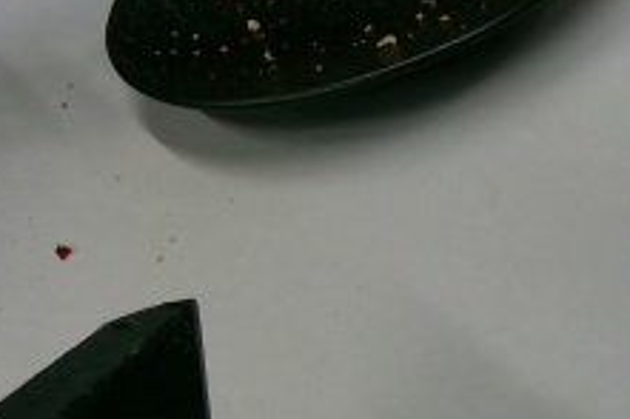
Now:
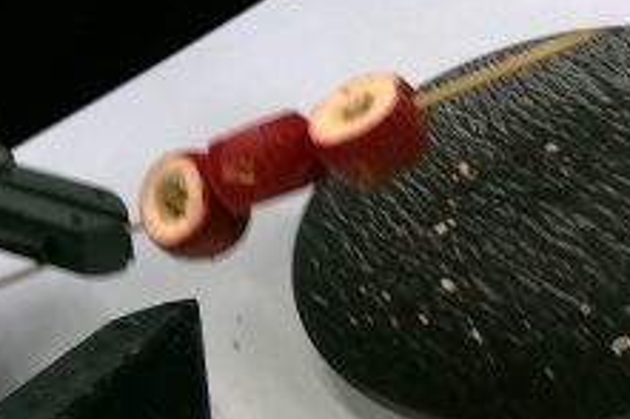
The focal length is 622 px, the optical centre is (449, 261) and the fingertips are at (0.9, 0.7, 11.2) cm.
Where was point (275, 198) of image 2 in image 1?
out of view
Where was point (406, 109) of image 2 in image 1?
out of view
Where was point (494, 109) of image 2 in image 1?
out of view
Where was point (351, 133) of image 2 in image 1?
out of view
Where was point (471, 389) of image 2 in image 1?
[247, 84]
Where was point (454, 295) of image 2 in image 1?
[257, 32]
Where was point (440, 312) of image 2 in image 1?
[241, 44]
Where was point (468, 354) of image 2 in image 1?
[255, 67]
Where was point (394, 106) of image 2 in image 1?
out of view
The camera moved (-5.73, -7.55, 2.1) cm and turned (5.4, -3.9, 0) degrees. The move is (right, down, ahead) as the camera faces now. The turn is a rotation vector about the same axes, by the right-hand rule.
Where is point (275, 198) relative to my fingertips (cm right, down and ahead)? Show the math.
In image 1: out of view, so can't triangulate
Estimated depth ≈ 16.3 cm
Right of the camera = (x − centre x) × depth / focal length = (275 − 449) × 16.3 / 622 = -4.6 cm
Down from the camera = (y − centre y) × depth / focal length = (198 − 261) × 16.3 / 622 = -1.7 cm
Offset = (right, down, depth) − fingertips = (-4.6, -1.7, 16.3) − (0.9, 0.7, 11.2) = (-5.5, -2.4, 5.1) cm
Between the fingers? no
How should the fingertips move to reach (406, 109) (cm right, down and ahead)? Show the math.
In image 1: out of view, so can't triangulate
Estimated depth ≈ 14.6 cm
Right of the camera = (x − centre x) × depth / focal length = (406 − 449) × 14.6 / 622 = -1.0 cm
Down from the camera = (y − centre y) × depth / focal length = (109 − 261) × 14.6 / 622 = -3.6 cm
Offset = (right, down, depth) − fingertips = (-1.0, -3.6, 14.6) − (0.9, 0.7, 11.2) = (-1.9, -4.3, 3.4) cm
Between the fingers? no
